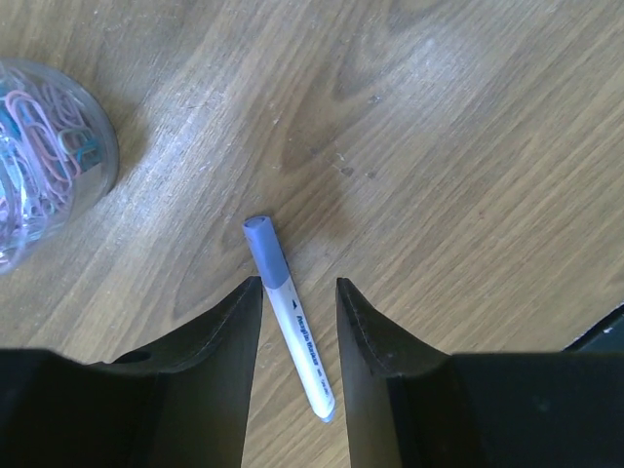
Input: Give me the depth of point (236, 327).
Output: 10 centimeters.
Input: Camera distance of point (73, 201)?
Output: 12 centimeters.
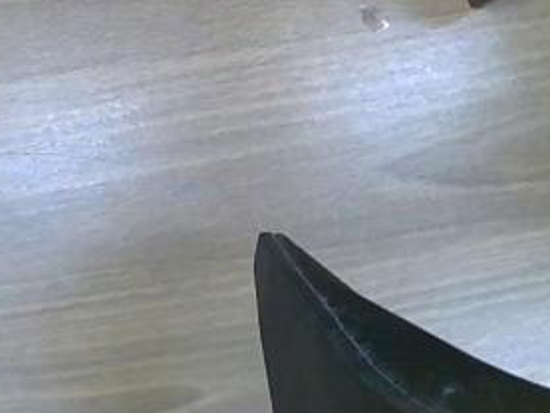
Input: Give me the depth of point (175, 269).
Output: 28 centimeters.
Input: Camera distance of point (330, 189)?
Output: 29 centimeters.
